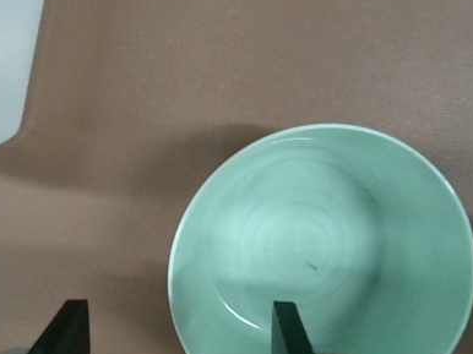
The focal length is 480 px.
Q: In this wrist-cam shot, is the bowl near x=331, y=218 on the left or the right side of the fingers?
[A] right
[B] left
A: [A] right
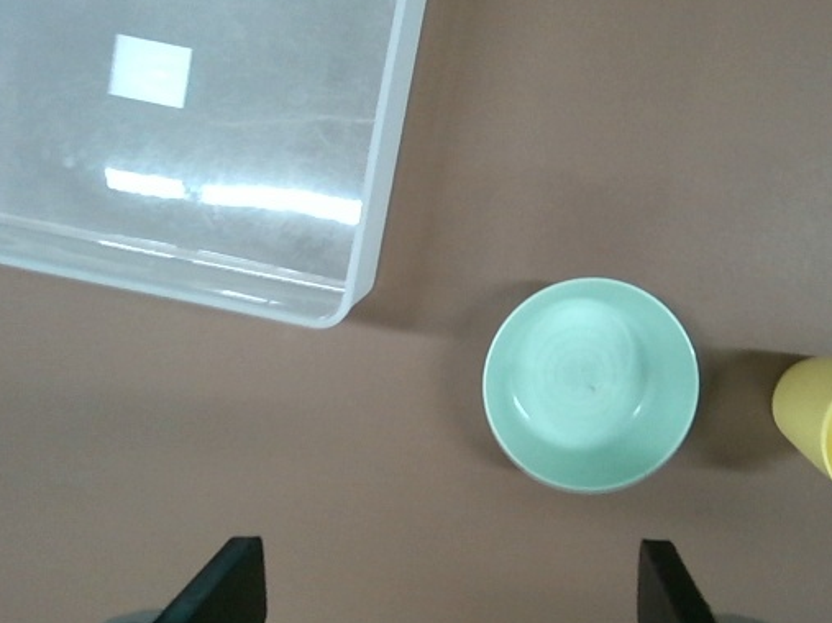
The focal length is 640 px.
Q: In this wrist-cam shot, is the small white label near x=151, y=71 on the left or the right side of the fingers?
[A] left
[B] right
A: [A] left
